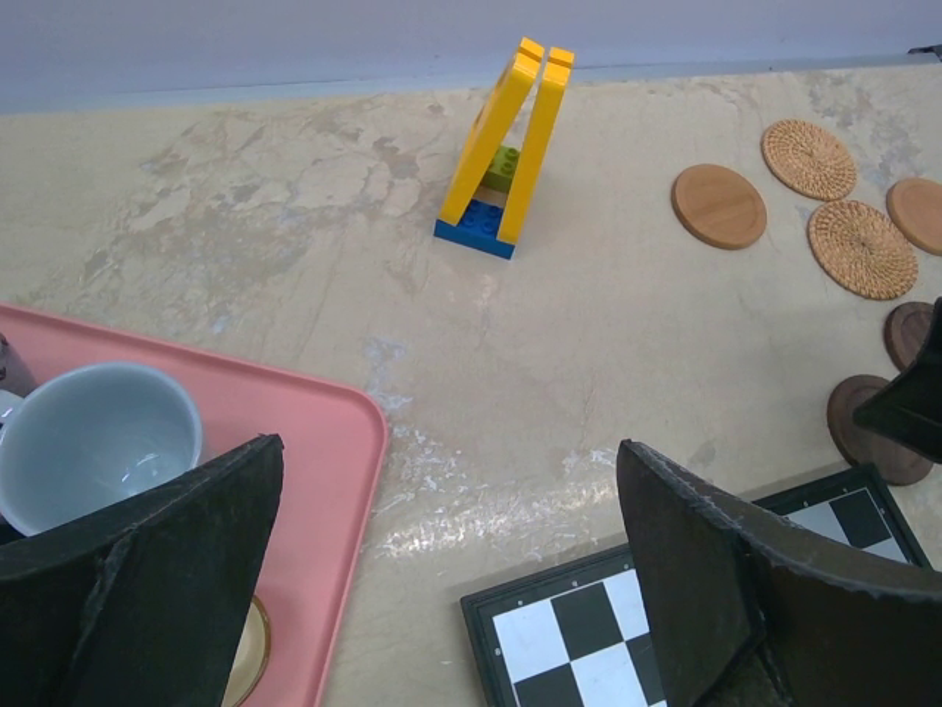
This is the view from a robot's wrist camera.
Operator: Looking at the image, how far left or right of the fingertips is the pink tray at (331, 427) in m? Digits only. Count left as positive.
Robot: 0.088
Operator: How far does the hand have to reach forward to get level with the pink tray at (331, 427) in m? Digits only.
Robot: 0.137
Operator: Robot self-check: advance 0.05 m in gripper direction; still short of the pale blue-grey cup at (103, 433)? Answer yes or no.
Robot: yes
